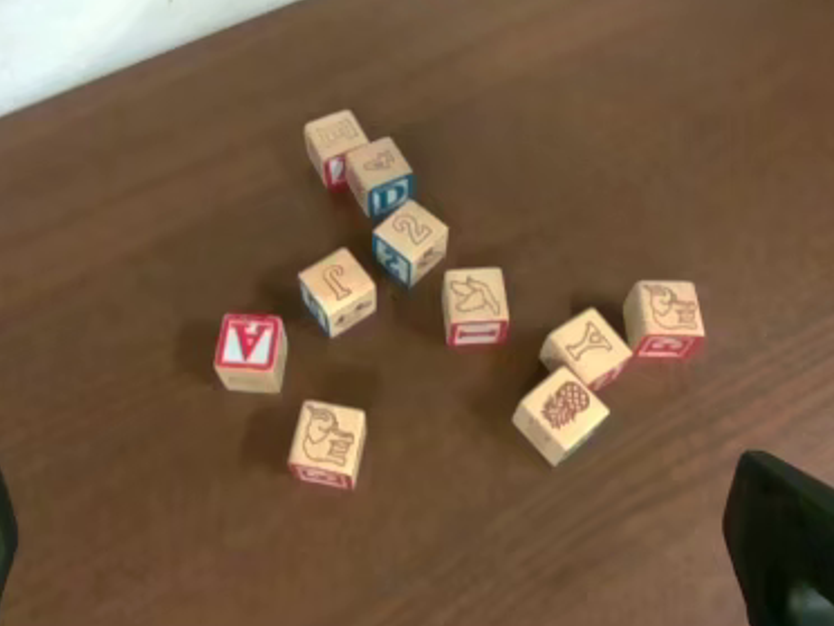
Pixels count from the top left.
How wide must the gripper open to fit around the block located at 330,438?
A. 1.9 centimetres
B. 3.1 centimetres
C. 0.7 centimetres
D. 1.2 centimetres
B.
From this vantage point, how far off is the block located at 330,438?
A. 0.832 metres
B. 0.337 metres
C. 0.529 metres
B.
